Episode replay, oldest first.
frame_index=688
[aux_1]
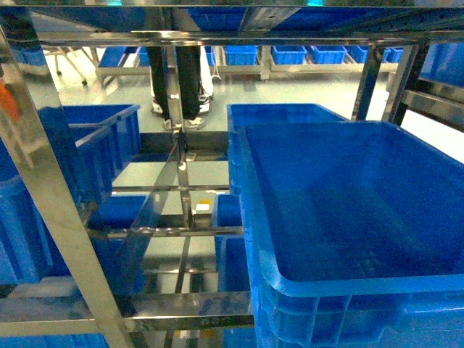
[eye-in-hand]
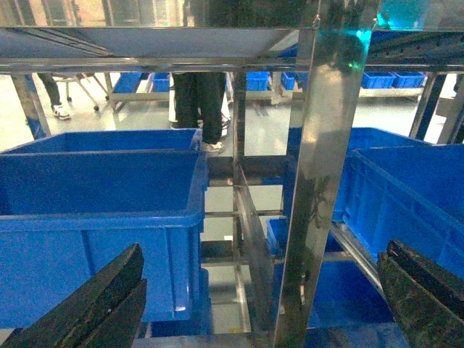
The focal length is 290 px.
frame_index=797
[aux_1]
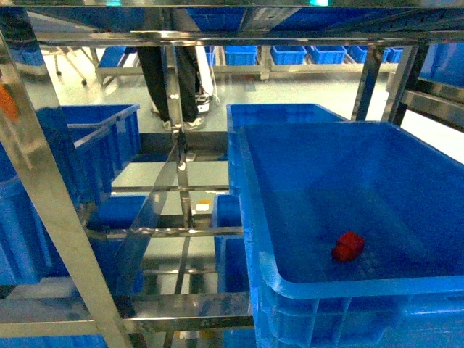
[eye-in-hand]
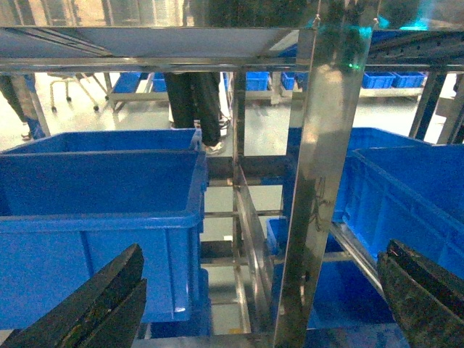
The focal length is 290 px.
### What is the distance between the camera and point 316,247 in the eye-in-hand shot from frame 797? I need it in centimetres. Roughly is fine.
27 cm.

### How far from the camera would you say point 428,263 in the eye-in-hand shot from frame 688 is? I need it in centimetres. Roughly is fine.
8 cm.

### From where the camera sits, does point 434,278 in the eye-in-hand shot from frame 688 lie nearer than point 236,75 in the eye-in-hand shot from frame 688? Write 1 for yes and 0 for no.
1

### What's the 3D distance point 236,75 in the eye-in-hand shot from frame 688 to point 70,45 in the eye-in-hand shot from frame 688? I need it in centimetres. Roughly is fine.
60 cm.

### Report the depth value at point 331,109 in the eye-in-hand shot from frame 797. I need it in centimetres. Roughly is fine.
20 cm.

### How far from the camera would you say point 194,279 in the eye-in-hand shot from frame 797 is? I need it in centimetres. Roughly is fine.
42 cm.

